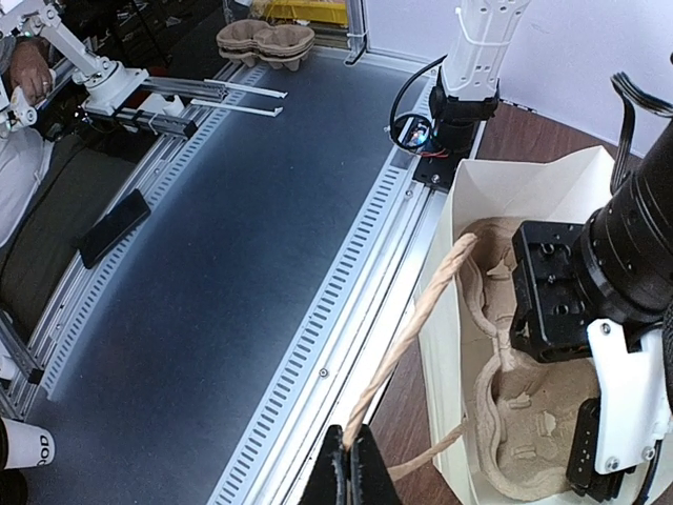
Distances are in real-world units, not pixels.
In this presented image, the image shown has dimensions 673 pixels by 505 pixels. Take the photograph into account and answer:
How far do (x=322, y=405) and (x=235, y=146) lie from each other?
1.466 feet

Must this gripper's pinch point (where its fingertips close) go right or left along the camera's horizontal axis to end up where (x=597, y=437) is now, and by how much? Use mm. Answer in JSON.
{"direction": "right", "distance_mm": 115}

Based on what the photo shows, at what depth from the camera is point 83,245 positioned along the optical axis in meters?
0.532

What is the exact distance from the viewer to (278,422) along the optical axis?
389 mm

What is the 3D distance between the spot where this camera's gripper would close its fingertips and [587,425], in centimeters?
12.4

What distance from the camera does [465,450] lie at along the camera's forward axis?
0.183 m

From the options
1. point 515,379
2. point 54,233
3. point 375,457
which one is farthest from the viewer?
point 54,233

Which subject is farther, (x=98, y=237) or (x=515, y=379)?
(x=98, y=237)

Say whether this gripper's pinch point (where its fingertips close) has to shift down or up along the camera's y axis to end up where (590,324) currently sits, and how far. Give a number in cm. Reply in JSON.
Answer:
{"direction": "up", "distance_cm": 2.1}

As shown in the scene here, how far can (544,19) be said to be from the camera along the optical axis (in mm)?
445

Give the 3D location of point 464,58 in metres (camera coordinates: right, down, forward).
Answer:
(0.135, -0.210, 0.339)

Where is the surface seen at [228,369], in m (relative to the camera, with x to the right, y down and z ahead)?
(-0.144, 0.153, 0.424)

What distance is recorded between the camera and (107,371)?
1.429ft

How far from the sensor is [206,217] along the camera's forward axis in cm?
53.3

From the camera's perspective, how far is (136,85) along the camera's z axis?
709 mm

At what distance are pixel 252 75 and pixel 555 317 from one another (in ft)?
2.423

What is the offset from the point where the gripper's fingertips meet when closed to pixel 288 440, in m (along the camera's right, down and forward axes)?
(-0.064, 0.170, 0.286)

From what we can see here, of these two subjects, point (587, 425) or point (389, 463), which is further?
point (389, 463)

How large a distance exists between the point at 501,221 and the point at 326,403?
0.937 ft

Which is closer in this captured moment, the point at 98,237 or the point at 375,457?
the point at 375,457

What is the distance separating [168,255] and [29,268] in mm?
388

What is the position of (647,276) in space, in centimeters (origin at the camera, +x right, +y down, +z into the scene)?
(11.6, 1.0, 10.1)

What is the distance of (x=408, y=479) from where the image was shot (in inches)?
13.59

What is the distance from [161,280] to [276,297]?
0.621 ft

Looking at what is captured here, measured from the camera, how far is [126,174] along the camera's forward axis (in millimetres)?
612

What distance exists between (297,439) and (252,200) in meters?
0.348

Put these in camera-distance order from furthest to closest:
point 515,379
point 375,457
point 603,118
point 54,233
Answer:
point 54,233 > point 603,118 > point 515,379 > point 375,457
